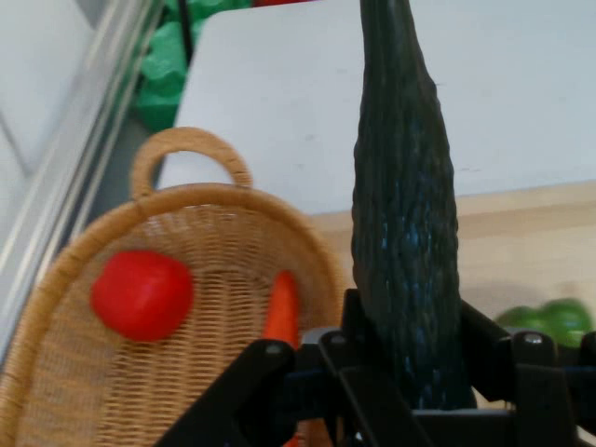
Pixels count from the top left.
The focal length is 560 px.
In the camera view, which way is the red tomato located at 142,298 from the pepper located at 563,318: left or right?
Left
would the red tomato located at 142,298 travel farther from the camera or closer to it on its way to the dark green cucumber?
Closer
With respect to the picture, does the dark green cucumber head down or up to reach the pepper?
Down
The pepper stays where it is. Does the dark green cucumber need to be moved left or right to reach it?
Right
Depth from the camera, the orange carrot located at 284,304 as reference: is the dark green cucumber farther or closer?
Closer
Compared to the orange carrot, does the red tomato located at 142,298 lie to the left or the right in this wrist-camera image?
Left
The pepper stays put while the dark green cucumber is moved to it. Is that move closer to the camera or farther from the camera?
Farther
